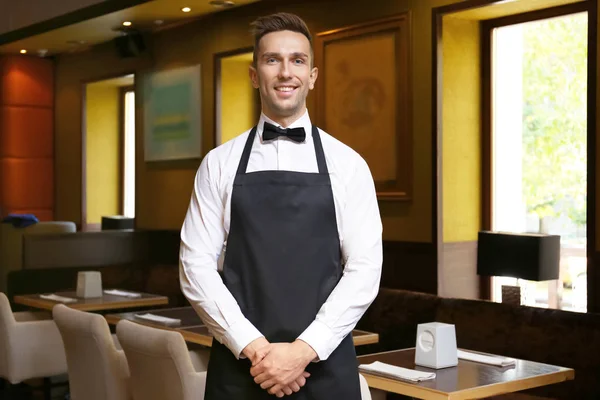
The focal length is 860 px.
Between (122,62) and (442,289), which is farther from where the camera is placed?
(122,62)

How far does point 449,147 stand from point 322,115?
40.8 inches

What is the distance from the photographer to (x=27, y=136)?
9445mm

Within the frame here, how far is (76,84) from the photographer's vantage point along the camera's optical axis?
9.24 meters

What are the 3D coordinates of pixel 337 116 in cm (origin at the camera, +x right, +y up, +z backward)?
(26, 57, -586)

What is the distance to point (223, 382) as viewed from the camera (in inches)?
79.6

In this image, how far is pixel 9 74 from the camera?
9359 mm

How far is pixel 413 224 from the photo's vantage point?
17.8 feet

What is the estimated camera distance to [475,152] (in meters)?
5.46

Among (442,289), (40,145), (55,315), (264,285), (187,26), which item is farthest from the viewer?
(40,145)

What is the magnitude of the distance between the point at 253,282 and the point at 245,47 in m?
4.99

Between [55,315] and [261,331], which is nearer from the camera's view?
[261,331]

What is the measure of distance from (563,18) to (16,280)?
4.42 m

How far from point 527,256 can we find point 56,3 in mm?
5110

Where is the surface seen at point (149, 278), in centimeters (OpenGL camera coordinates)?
(-123, -64, -704)

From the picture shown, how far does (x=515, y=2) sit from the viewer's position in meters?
4.93

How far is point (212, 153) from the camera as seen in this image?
2.12 m

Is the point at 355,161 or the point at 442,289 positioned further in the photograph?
the point at 442,289

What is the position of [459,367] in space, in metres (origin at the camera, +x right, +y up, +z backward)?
(0.65, -0.69, -3.53)

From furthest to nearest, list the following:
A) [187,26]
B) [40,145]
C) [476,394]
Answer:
[40,145] > [187,26] > [476,394]

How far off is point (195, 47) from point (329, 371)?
18.8 feet

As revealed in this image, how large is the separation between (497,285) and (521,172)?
734 millimetres

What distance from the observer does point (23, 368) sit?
5.09 metres
